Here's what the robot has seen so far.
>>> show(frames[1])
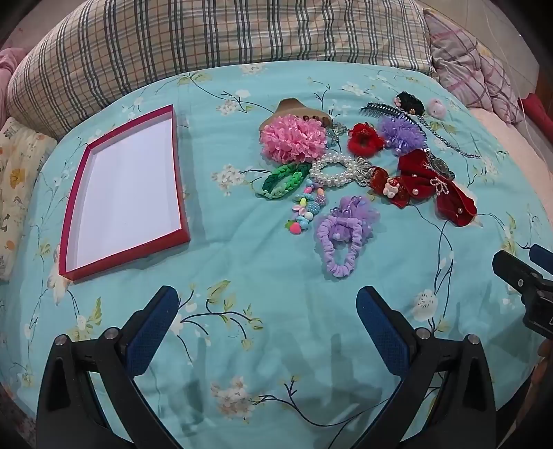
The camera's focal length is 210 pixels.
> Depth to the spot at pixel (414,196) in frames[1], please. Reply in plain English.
200 mm from the camera.
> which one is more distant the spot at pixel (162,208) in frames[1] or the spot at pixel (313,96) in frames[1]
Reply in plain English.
I think the spot at pixel (313,96) in frames[1].
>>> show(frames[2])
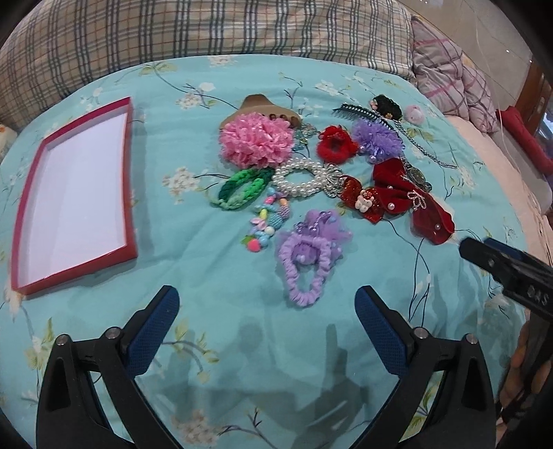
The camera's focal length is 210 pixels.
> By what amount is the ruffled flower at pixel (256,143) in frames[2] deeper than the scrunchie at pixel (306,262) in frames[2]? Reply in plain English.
It's 59 mm deeper.
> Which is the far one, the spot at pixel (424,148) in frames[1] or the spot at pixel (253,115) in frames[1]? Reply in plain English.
I'd go with the spot at pixel (253,115) in frames[1].
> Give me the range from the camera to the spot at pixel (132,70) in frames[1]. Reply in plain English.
It's about 333 mm away.
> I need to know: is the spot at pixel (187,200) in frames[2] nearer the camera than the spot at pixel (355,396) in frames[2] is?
No.
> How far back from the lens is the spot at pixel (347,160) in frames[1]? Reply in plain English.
That's 251 mm.
